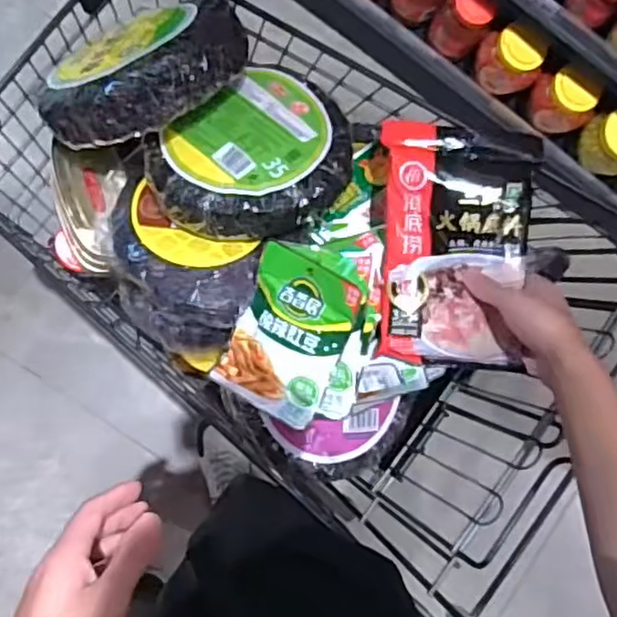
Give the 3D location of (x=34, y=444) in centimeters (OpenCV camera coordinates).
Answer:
(-53.7, 26.8, 128.7)

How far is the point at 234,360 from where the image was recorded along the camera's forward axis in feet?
2.157

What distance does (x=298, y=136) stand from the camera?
25.51 inches

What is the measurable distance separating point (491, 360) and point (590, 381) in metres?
0.135

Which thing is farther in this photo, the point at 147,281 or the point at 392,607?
the point at 147,281

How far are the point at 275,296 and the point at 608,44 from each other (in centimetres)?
79.5

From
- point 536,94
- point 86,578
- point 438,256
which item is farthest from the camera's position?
point 536,94

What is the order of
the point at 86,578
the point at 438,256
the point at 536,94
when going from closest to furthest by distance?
the point at 86,578
the point at 438,256
the point at 536,94

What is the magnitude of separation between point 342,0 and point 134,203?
84.1 cm

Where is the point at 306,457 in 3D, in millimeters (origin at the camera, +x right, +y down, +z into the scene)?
(-3, 155, 685)

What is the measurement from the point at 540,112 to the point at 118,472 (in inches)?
41.15

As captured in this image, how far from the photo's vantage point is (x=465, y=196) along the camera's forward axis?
63.4 centimetres

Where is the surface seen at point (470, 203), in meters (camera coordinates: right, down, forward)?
(0.151, -0.097, 0.635)

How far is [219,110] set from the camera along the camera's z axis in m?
0.656

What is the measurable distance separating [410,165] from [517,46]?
685mm

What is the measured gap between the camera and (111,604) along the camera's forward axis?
1.268ft

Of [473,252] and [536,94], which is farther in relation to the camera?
[536,94]

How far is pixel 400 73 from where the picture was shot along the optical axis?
4.484ft

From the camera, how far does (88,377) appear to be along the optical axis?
1.303 meters

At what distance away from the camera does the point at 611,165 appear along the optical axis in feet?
4.105

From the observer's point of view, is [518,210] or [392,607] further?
[518,210]

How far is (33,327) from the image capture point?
129.3 cm

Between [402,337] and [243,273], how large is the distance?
0.165 metres
